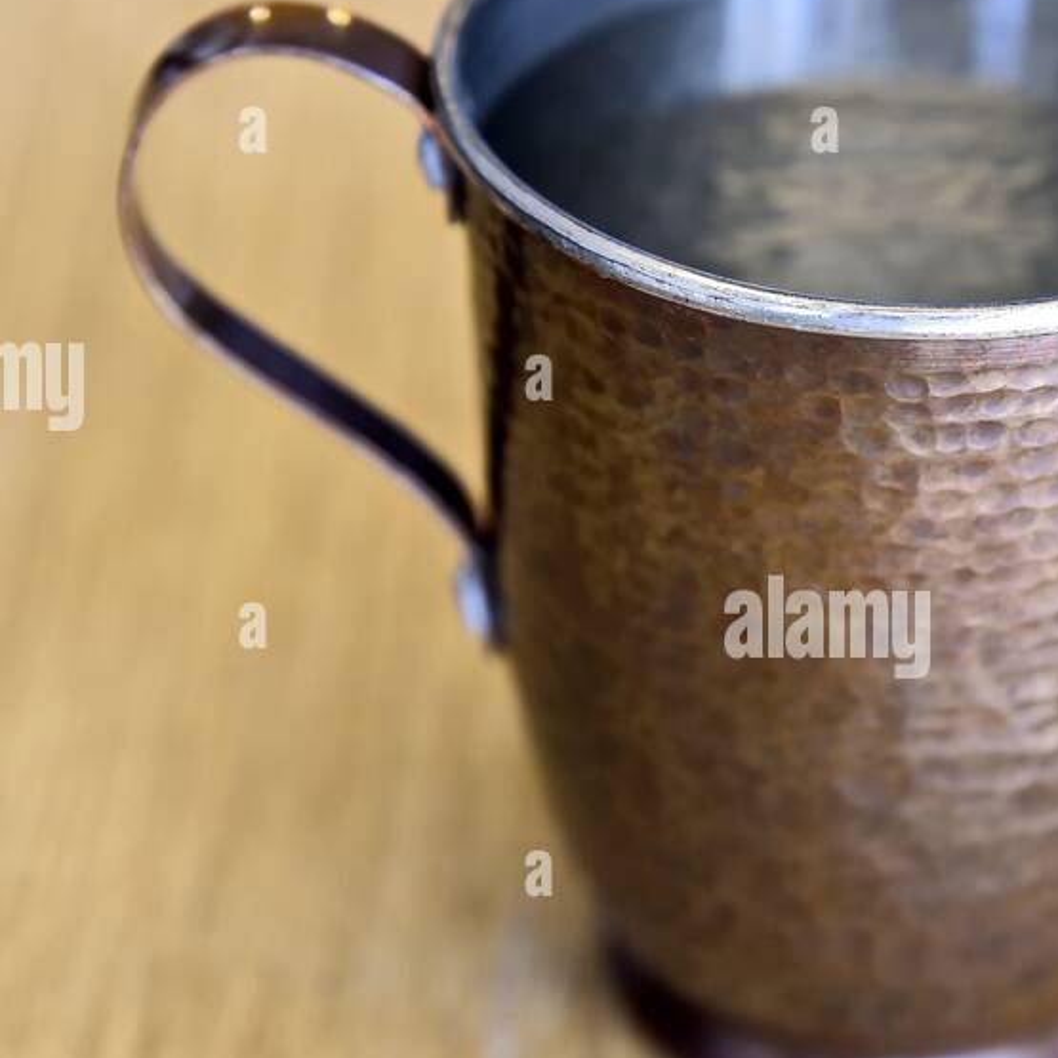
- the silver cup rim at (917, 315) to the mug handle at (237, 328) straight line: 8.1 centimetres
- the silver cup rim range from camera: 37.2 centimetres
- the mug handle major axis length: 6.4 centimetres
